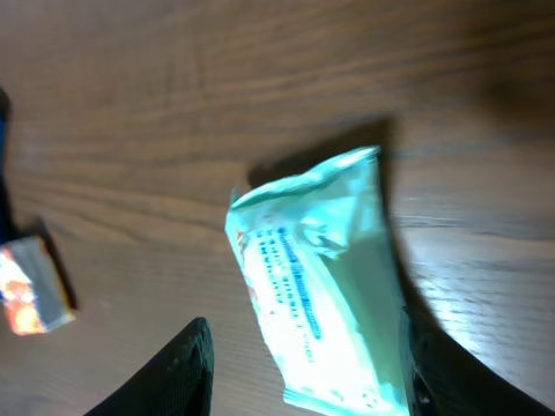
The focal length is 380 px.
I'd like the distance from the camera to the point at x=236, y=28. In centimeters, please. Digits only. 17.5
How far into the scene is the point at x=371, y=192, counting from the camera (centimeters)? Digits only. 15.1
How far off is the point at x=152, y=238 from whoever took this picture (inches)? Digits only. 9.7
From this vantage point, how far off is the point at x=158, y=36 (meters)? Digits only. 0.199
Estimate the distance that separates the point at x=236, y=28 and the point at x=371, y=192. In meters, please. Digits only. 0.099
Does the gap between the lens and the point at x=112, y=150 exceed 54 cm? No
